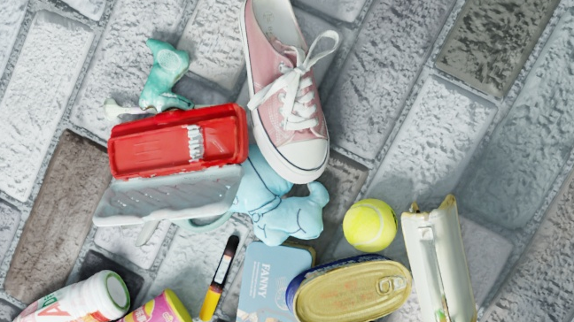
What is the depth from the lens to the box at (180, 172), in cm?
100.8
